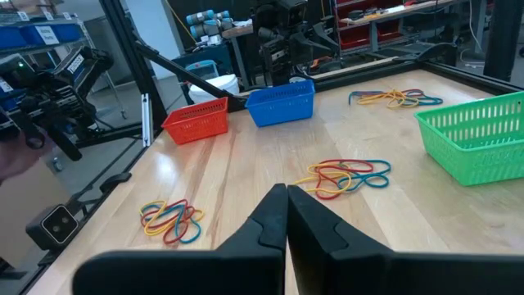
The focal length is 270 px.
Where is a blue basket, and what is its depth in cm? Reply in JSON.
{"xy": [279, 105], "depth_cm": 56.3}
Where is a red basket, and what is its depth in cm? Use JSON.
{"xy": [195, 122], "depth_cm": 59.3}
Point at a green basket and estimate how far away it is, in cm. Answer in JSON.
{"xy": [472, 131], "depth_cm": 36.0}
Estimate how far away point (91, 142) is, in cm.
78.3
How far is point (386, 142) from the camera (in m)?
0.421
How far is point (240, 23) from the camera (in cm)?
279.5
